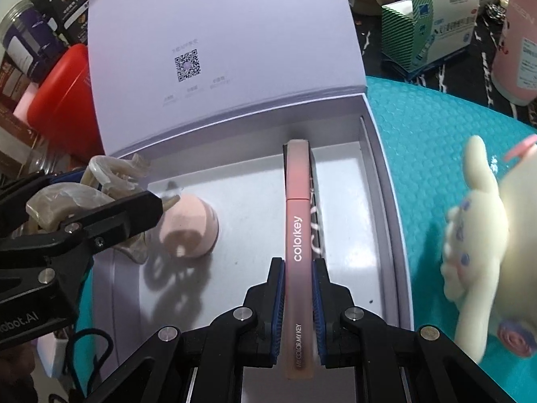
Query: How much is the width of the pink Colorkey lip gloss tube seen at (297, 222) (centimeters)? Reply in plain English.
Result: The estimated width of the pink Colorkey lip gloss tube seen at (297, 222) is 1.3 cm.
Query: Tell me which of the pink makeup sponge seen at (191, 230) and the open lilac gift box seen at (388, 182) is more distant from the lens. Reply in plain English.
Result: In terms of distance to the camera, between the pink makeup sponge seen at (191, 230) and the open lilac gift box seen at (388, 182) the larger belongs to the pink makeup sponge.
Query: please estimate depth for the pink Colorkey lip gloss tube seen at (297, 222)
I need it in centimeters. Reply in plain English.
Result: The camera is separated from the pink Colorkey lip gloss tube seen at (297, 222) by 12.4 cm.
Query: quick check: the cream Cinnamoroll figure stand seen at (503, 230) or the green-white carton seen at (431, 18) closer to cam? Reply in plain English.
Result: Comparing the cream Cinnamoroll figure stand seen at (503, 230) with the green-white carton seen at (431, 18), the nearer to the camera is the cream Cinnamoroll figure stand.
